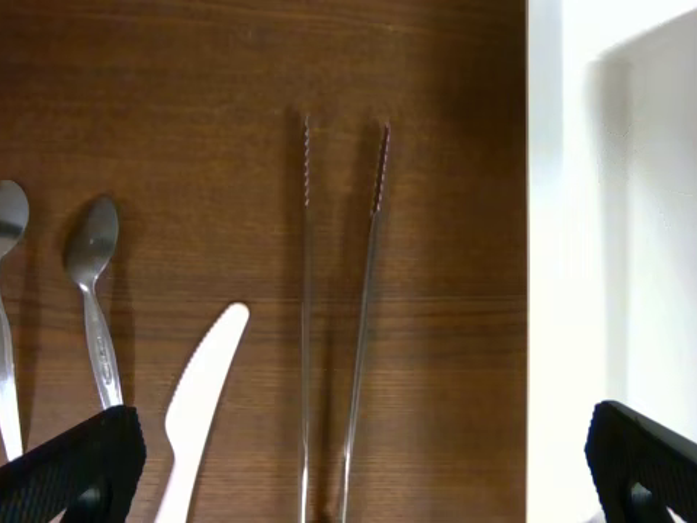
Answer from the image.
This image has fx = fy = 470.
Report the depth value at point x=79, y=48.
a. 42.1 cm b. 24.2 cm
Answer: b. 24.2 cm
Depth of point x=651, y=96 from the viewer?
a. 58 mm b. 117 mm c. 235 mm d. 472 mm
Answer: c. 235 mm
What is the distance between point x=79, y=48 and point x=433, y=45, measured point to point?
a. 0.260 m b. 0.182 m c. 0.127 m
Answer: b. 0.182 m
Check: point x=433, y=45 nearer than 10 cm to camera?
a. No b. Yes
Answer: a. No
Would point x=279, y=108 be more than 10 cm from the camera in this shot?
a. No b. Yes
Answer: b. Yes
